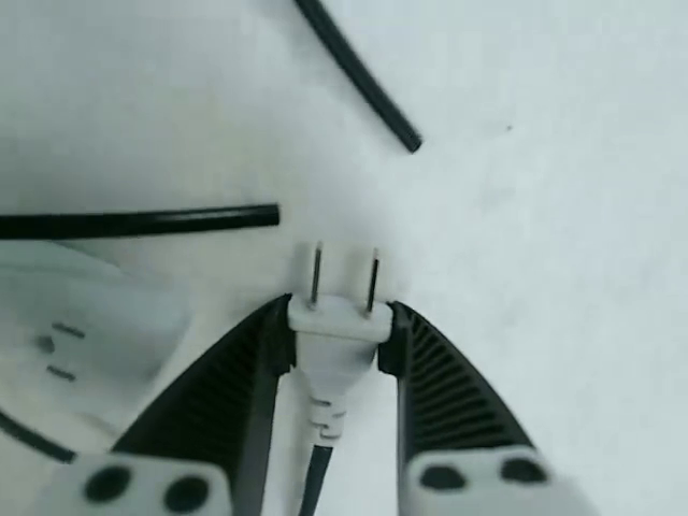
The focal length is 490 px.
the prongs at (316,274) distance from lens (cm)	12.6
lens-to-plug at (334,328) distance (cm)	12.0
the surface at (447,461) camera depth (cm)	7.8
